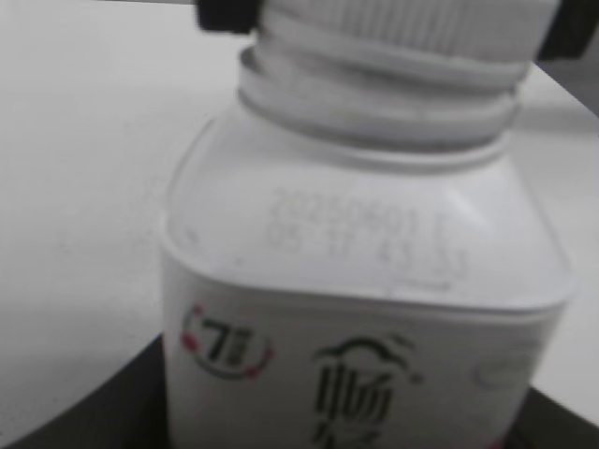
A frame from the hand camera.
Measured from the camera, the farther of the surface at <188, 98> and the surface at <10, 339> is the surface at <188, 98>.
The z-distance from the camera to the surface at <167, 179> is 24.3 centimetres.
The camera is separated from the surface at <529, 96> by 37.6 centimetres.
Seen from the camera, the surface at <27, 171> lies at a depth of 24.5 centimetres.
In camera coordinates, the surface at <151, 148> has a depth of 27.0 centimetres.
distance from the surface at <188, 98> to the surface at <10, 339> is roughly 21.9 centimetres
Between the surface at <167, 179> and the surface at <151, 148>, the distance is 3.8 centimetres.
